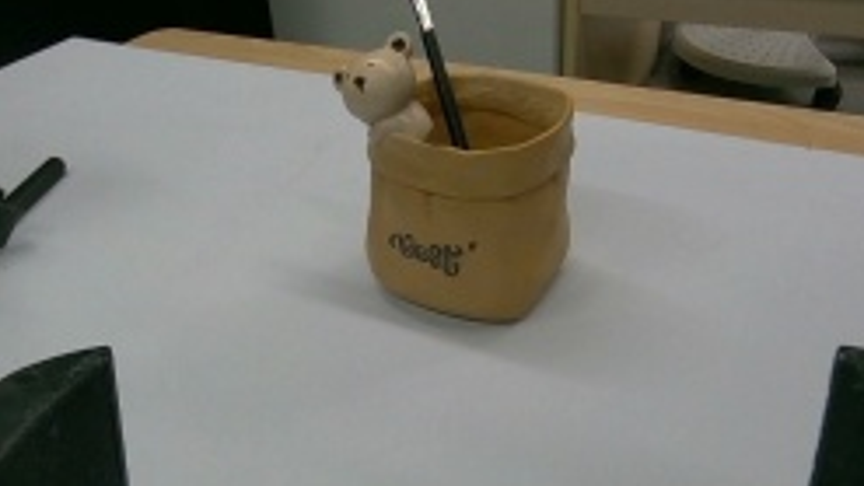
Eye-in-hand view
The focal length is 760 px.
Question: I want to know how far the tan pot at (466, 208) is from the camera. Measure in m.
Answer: Roughly 0.273 m.

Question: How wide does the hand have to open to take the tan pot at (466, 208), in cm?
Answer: It measures about 7.3 cm.

